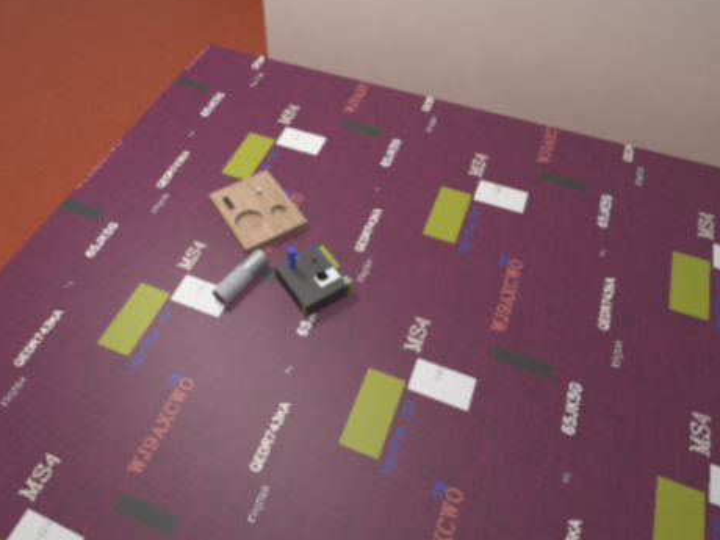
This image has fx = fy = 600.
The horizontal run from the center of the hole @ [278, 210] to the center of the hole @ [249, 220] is 3.7 cm.
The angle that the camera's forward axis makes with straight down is 36 degrees.
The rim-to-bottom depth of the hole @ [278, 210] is 0.8 cm.
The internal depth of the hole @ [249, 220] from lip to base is 0.8 cm.
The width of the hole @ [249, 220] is 3.4 cm.
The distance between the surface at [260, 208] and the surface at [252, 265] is 8.9 cm.
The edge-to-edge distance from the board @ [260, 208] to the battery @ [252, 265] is 0.7 cm.
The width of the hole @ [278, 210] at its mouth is 1.9 cm.
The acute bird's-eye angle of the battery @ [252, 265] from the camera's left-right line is 54 degrees.
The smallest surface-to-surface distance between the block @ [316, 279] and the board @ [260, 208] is 4.2 cm.
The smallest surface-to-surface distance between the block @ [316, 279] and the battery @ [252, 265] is 1.5 cm.
